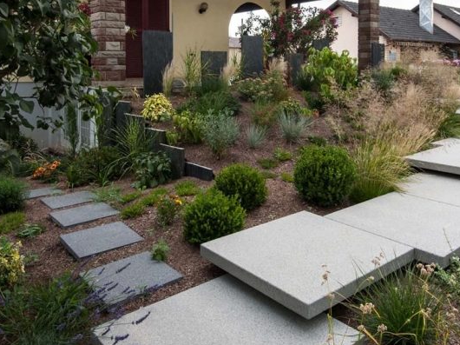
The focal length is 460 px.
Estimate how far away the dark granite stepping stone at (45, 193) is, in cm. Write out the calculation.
Edges: (25, 196), (60, 189)
Physical size: about 38.3 cm
Size in the image = sqrt((60 - 25)^2 + (196 - 189)^2) = 36 px
Distance = focal length * physical size / size in the image = 460 * 38.3 / 36 = 489.4 cm
